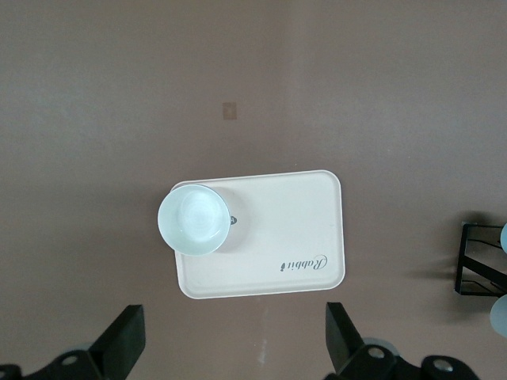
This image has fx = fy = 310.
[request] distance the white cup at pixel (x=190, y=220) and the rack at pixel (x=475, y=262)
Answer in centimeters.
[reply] 49.5 cm
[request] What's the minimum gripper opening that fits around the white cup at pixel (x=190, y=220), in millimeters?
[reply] Something like 118 mm.
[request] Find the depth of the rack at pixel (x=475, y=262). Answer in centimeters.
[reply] Roughly 51.7 cm.
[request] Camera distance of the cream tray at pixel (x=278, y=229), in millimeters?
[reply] Around 559 mm.
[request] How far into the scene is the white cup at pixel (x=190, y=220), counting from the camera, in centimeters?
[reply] The camera is 54.5 cm from the white cup at pixel (x=190, y=220).
